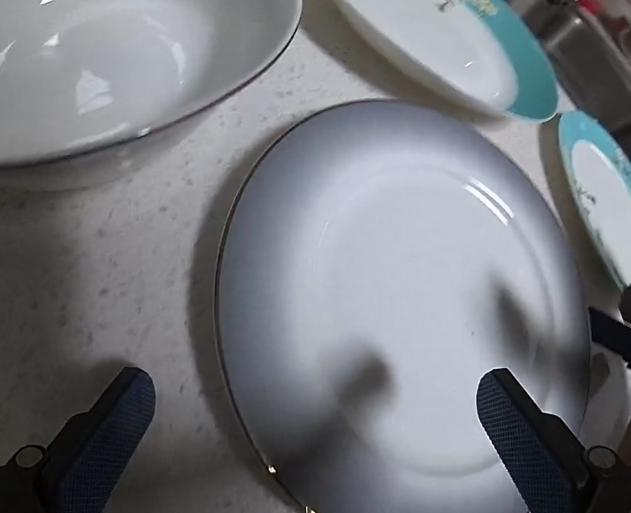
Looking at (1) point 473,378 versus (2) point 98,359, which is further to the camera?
(1) point 473,378

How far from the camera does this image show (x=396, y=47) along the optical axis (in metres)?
0.205

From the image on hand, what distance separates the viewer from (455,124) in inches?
8.39

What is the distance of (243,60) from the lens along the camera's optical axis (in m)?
0.153

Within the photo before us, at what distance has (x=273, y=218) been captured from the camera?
152mm

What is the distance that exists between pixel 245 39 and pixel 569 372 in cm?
24.4

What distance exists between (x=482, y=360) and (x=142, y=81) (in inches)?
8.12

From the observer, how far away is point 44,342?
115 mm

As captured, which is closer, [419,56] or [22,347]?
[22,347]

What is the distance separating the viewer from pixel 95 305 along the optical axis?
0.419 ft

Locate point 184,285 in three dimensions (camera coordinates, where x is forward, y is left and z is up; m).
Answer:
(0.143, 0.049, -0.010)

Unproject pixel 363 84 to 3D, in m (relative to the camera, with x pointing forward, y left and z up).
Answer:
(0.224, -0.029, 0.103)

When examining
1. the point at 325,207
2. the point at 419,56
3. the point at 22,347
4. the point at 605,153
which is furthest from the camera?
the point at 605,153

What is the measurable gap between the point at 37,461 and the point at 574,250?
31.4 centimetres

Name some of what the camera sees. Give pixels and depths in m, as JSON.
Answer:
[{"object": "big white bowl", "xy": [84, 34], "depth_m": 0.158}, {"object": "counter", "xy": [6, 266], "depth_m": 0.116}, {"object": "grey plate", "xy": [393, 318], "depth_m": 0.166}]

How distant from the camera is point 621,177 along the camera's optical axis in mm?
330

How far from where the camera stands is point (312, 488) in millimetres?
123

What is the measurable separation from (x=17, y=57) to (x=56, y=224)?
3.90 inches
